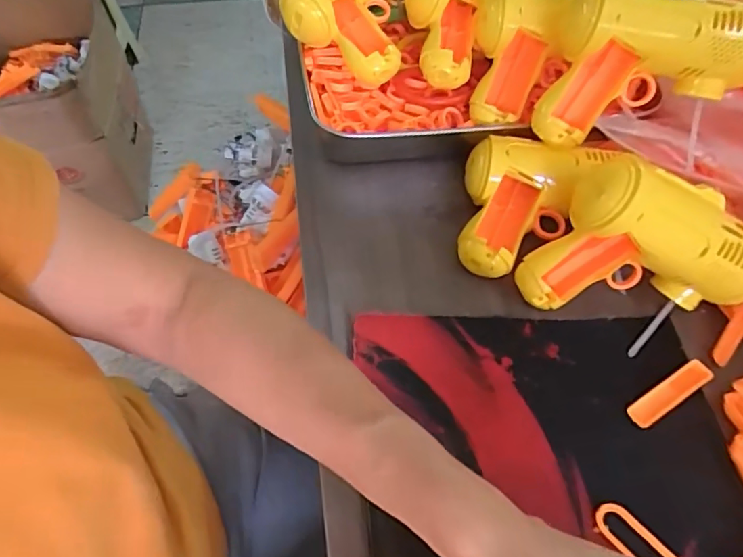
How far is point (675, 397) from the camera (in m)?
0.343
